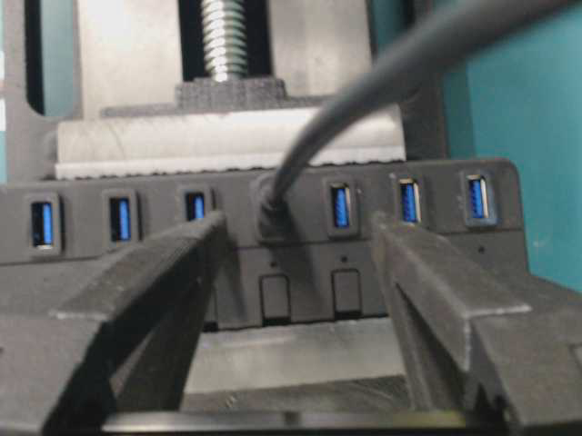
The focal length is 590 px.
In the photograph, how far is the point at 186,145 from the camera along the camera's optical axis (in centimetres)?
17.1

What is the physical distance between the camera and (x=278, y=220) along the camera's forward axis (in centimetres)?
17.0

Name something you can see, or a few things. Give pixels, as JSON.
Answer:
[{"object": "USB", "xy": [270, 216]}, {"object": "fixed hub", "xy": [454, 241]}]

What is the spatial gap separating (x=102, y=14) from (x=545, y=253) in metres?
0.188

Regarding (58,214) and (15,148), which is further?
(15,148)

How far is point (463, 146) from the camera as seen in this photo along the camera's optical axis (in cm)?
23.6

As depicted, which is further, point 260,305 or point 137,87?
point 137,87

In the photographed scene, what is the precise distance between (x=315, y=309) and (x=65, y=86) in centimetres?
13.5

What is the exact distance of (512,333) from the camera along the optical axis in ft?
0.273

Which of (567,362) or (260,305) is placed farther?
(260,305)

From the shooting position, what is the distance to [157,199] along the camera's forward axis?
0.552 ft

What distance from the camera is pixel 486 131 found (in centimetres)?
23.8

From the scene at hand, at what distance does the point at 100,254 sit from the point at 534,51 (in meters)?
0.190

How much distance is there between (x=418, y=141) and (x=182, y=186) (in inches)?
3.95

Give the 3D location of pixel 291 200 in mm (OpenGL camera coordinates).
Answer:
(1, 8, -172)

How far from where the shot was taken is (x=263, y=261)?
16.9 centimetres

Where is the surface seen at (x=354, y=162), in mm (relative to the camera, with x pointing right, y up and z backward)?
(20, 19, -177)

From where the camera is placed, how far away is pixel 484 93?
23.9 centimetres
